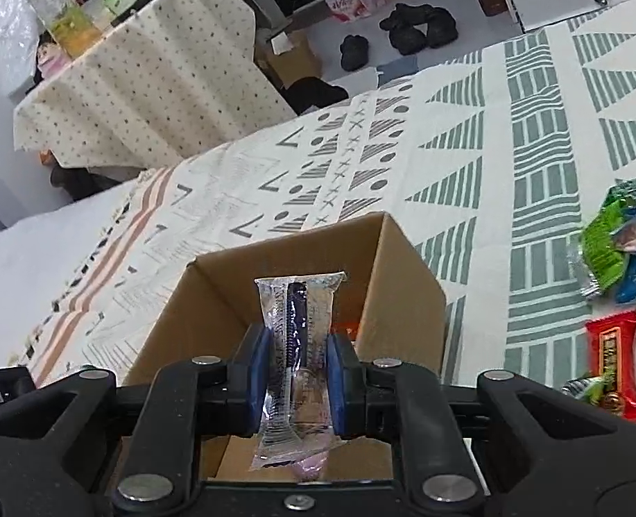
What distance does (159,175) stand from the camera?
0.80m

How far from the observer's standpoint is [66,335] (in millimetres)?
596

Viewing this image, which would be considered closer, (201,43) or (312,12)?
(201,43)

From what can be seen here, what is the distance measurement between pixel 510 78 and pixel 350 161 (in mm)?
193

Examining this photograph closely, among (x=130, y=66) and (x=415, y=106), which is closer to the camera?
(x=415, y=106)

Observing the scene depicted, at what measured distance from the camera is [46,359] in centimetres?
58.1

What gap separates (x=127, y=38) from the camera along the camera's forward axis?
0.82 m

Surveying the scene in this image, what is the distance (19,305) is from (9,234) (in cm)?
49.4

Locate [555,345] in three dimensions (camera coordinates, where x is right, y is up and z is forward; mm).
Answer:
(131, -50, 263)

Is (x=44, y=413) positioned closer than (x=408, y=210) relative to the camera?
Yes

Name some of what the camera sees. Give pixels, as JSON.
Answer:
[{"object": "slim clear sachet", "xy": [295, 361]}]

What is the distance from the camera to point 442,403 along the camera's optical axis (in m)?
0.08

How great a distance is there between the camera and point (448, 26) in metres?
1.66

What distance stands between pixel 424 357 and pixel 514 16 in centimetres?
160.7

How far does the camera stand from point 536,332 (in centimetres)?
27.8

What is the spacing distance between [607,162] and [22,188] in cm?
173.5

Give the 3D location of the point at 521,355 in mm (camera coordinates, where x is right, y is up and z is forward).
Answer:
(114, -56, 272)

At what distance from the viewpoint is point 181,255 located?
59.3 cm
